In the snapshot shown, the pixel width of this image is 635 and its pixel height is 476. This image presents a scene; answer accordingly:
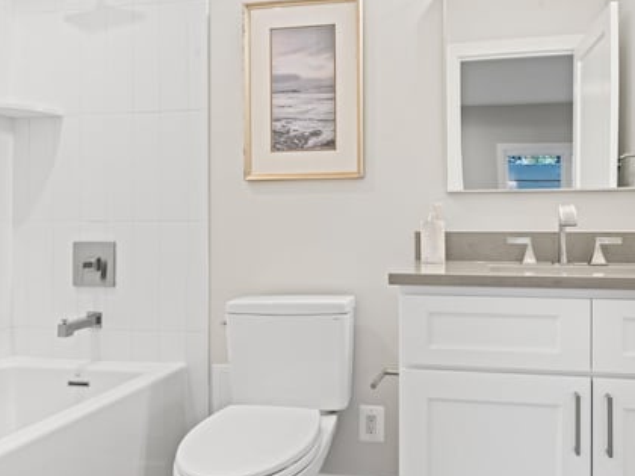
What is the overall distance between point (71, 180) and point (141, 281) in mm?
497

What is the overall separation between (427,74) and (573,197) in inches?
26.1

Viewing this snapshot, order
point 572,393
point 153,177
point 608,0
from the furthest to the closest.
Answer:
point 153,177, point 608,0, point 572,393

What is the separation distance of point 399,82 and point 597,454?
1.32 m

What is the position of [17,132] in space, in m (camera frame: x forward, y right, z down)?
(2.26, -1.18, -0.42)

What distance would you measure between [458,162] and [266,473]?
45.1 inches

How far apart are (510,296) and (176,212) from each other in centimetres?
133

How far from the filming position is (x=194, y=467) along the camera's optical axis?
1.32 meters

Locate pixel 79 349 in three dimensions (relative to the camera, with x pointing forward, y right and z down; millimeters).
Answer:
(2203, -924, 440)

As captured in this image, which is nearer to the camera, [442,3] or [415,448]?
[415,448]

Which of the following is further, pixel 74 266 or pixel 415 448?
pixel 74 266

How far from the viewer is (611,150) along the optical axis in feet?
5.43

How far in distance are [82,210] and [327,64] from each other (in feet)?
3.68

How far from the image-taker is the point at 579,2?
168 centimetres

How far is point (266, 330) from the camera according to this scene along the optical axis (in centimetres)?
178

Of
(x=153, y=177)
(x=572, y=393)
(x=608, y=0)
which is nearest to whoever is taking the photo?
(x=572, y=393)

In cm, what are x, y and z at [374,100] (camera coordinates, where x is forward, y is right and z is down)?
(188, 21, -50)

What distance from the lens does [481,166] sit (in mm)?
1770

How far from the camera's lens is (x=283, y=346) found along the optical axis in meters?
1.76

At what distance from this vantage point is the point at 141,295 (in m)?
2.13

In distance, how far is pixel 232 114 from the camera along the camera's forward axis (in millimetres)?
2043

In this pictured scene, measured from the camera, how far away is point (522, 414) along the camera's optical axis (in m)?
1.22

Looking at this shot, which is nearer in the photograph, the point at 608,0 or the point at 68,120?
the point at 608,0
